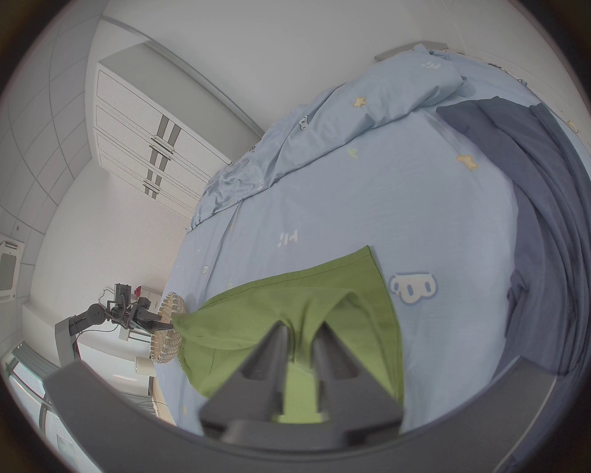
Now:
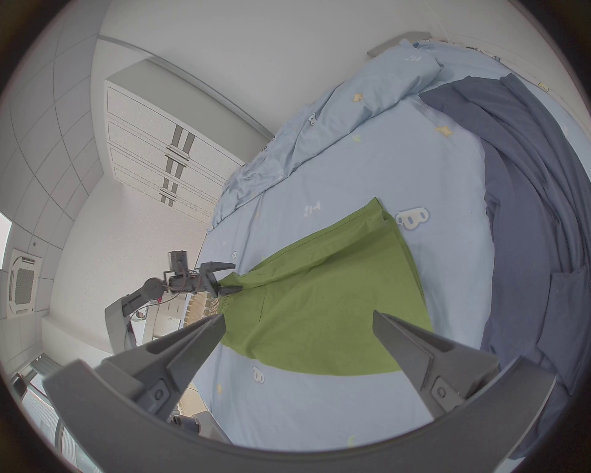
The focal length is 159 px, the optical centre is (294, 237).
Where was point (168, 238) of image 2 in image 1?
[150, 232]
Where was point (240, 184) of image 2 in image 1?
[220, 187]
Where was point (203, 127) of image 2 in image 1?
[191, 119]
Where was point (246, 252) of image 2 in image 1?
[215, 271]
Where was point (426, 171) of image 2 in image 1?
[441, 218]
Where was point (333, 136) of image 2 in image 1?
[324, 146]
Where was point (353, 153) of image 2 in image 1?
[346, 172]
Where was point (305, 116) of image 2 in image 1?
[296, 118]
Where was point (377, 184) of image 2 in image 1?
[373, 224]
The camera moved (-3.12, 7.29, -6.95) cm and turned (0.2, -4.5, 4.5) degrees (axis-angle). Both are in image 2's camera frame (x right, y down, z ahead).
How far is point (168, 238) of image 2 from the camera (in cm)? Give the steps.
Match in image 1: (150, 232)
Lens distortion: too large to triangulate
Depth ≈ 237.7 cm
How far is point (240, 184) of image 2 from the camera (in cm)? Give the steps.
Match in image 1: (220, 187)
Lens distortion: too large to triangulate
Depth ≈ 82.6 cm
